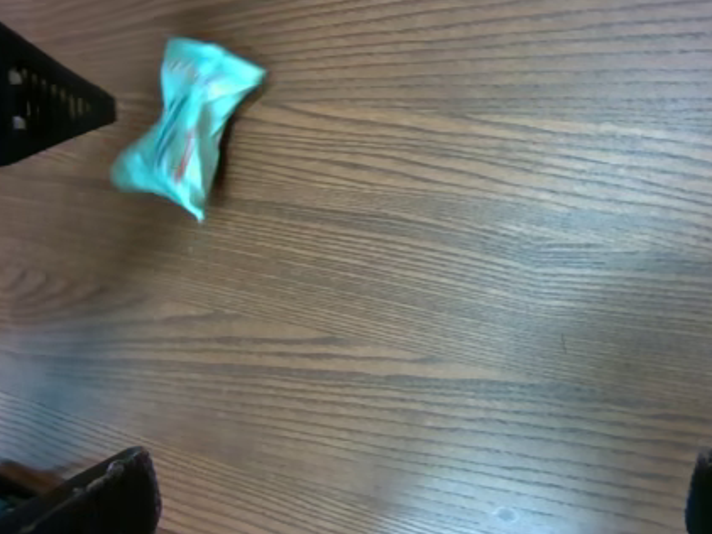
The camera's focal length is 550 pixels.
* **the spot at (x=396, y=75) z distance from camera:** 37.7cm
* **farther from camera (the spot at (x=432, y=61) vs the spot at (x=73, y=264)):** The spot at (x=73, y=264)
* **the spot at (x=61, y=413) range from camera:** 52.5cm
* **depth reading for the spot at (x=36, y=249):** 53.2cm
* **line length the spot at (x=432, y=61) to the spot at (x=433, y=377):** 21.4cm
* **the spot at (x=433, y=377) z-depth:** 37.1cm
